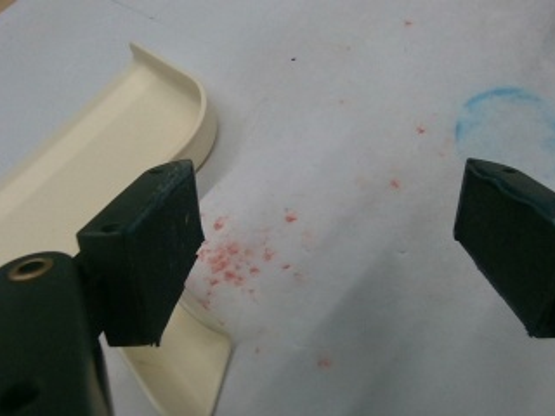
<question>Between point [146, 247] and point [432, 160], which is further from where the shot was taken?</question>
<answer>point [432, 160]</answer>
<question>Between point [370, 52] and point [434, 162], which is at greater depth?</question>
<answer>point [370, 52]</answer>
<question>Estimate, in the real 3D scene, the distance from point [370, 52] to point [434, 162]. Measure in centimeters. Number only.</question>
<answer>7</answer>
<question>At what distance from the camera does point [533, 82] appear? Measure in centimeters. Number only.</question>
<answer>15</answer>
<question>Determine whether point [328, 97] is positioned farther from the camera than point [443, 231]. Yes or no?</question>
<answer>Yes</answer>
